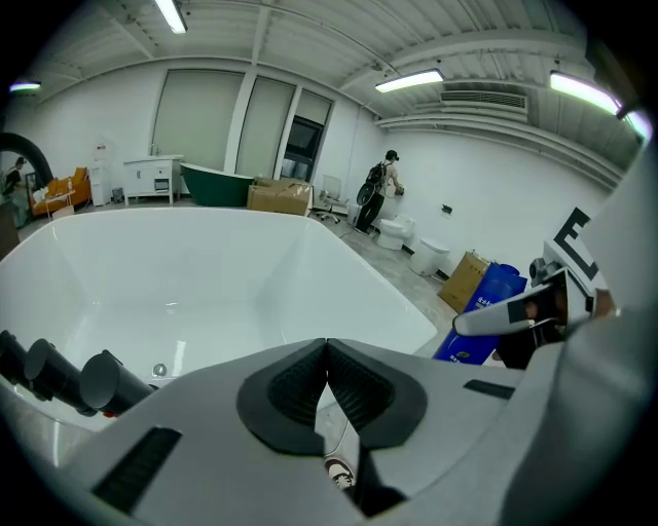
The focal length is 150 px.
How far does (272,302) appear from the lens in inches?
30.11

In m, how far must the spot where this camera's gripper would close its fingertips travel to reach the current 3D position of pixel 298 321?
0.579

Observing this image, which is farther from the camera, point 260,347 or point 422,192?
point 422,192

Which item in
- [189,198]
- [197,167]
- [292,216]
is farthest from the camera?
[189,198]

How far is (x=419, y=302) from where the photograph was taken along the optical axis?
56.15 inches

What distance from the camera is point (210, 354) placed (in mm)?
480

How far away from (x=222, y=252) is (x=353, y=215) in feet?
9.965

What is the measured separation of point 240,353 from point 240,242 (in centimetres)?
47.1

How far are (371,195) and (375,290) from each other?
2.584m

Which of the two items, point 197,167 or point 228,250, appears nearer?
point 228,250

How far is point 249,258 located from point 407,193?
323.8 centimetres

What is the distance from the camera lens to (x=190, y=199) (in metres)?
2.199

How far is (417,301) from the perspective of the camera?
4.733 ft

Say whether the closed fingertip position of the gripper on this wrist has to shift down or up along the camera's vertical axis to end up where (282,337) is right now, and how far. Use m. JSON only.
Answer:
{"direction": "down", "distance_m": 0.262}

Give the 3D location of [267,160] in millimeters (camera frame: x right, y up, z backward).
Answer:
(-1167, 2128, -2684)

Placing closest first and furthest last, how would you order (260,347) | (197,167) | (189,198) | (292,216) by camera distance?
(260,347) < (292,216) < (197,167) < (189,198)

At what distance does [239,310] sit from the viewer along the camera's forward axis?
0.692 metres

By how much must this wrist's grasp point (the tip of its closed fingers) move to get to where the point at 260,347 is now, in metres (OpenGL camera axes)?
(-0.278, -0.288, -0.465)

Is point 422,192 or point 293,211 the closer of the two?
point 293,211

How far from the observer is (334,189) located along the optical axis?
3.038 meters

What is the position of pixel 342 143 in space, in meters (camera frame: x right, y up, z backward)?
(0.379, 2.712, -2.899)

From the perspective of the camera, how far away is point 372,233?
122.38 inches

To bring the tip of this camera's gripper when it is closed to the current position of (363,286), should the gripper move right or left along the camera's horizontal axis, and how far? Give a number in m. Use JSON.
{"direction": "right", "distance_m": 0.101}

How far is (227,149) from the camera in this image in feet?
7.134

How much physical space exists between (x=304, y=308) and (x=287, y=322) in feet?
0.370

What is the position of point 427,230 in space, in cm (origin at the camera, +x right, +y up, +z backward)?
(184.4, 64.2, -249.9)

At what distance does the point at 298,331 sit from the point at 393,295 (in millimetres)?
440
